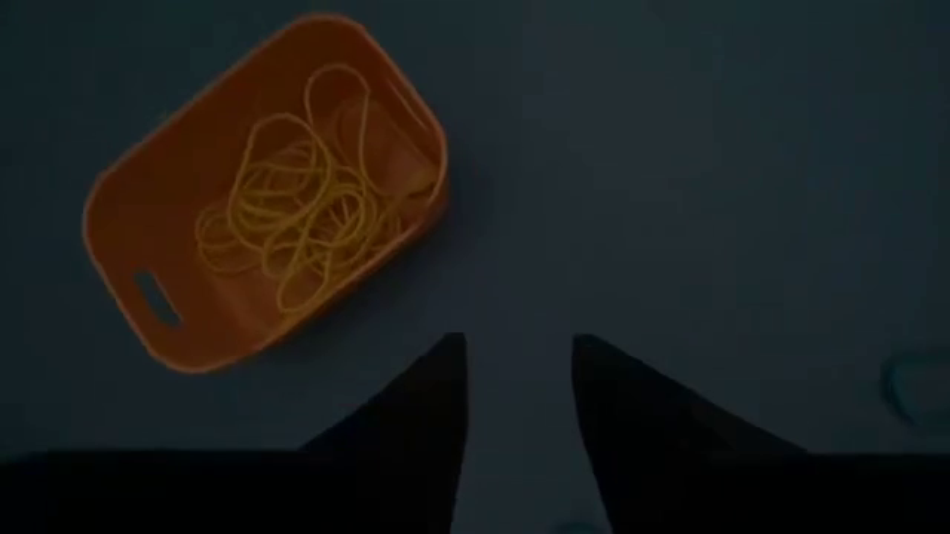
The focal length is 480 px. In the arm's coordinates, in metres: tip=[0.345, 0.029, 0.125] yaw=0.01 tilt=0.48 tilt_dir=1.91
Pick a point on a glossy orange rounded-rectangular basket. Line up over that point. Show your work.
Glossy orange rounded-rectangular basket: pixel (169, 178)
Going straight down, the gripper lands at: (545, 331)
Gap right in the picture ≈ -0.176 m
Gap up in the picture ≈ 0.073 m
Picture right, in the arm's axes = (cos(yaw), sin(yaw)) = (cos(0.01), sin(0.01)) = (1.000, 0.010)
Picture up, in the arm's axes = (-sin(yaw), cos(yaw)) = (-0.010, 1.000)
Move = gap right × picture right + gap up × picture up = -0.176 × (1.000, 0.010) + 0.073 × (-0.010, 1.000) = (-0.177, 0.071) m
Target = tip + move = (0.345, 0.029) + (-0.177, 0.071) = (0.168, 0.100) m
Length of the move = √((-0.177)² + 0.071²) = 0.191 m
Lined up to begin with (within 0.02 m)? 0.191 ≥ 0.02, so no
